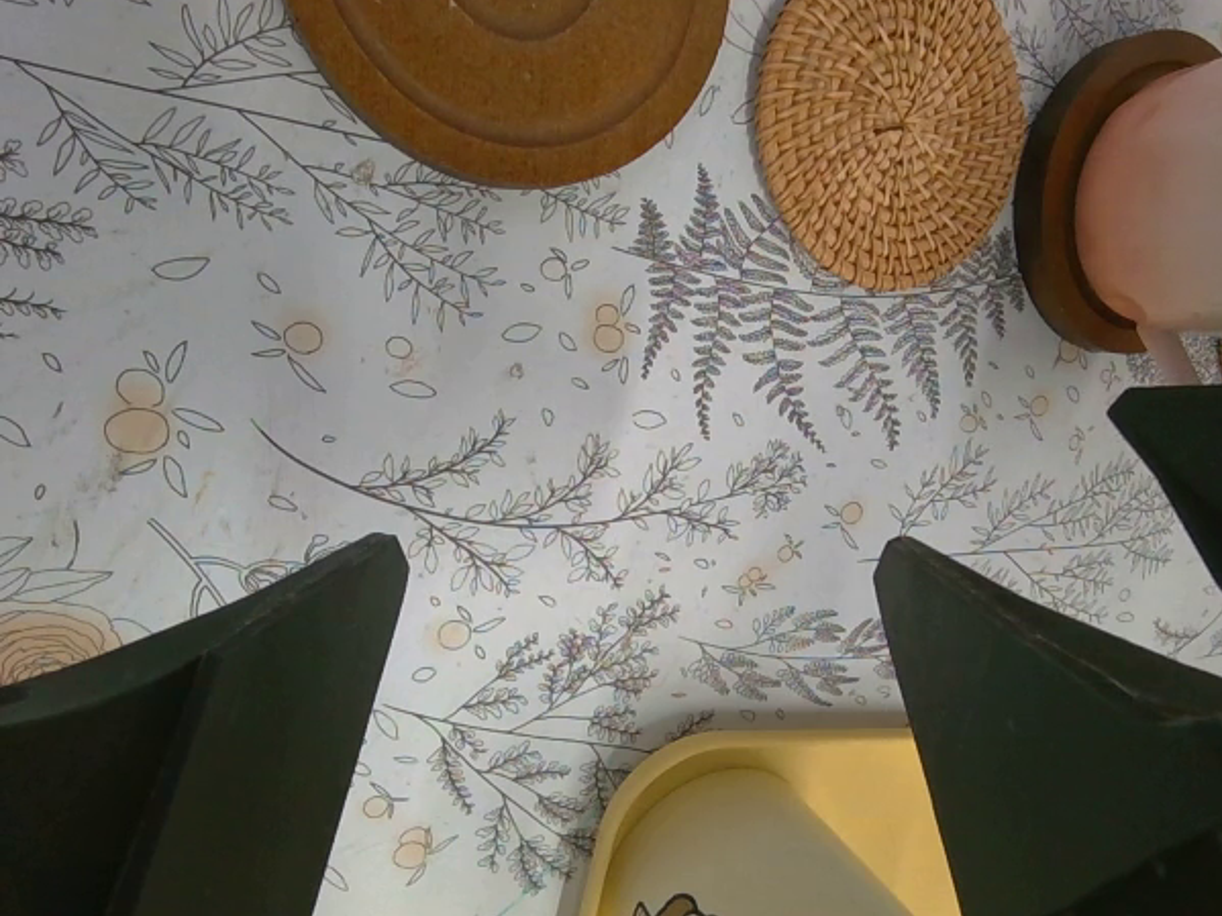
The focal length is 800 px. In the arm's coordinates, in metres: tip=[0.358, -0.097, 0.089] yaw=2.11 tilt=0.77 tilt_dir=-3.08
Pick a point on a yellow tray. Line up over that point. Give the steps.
Yellow tray: at (859, 780)
Spot straight below the gripper: (526, 467)
Offset right in the image ~ 0.122 m
Offset up in the image ~ -0.130 m
Image right, in the arm's axes = (cos(yaw), sin(yaw)) = (cos(2.11), sin(2.11)) = (-0.513, 0.858)
Image up, in the arm's axes = (-sin(yaw), cos(yaw)) = (-0.858, -0.513)
Move = offset right * image right + offset up * image up = 0.122 * (-0.513, 0.858) + (-0.130) * (-0.858, -0.513) = (0.049, 0.171) m
New position = tip + move = (0.358, -0.097) + (0.049, 0.171) = (0.407, 0.074) m
Length of the move = sqrt(0.049**2 + 0.171**2) = 0.178 m
Lined up before moving (within 0.02 m)? 0.178 >= 0.02, so no
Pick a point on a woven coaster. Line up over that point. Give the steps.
Woven coaster: at (890, 115)
Spot straight below the gripper: (526, 467)
Offset right in the image ~ 0.111 m
Offset up in the image ~ 0.099 m
Image right, in the arm's axes = (cos(yaw), sin(yaw)) = (cos(2.11), sin(2.11)) = (-0.513, 0.858)
Image up, in the arm's axes = (-sin(yaw), cos(yaw)) = (-0.858, -0.513)
Move = offset right * image right + offset up * image up = 0.111 * (-0.513, 0.858) + 0.099 * (-0.858, -0.513) = (-0.142, 0.044) m
New position = tip + move = (0.358, -0.097) + (-0.142, 0.044) = (0.216, -0.053) m
Length of the move = sqrt((-0.142)**2 + 0.044**2) = 0.149 m
Lined up before moving (within 0.02 m)? 0.149 >= 0.02, so no
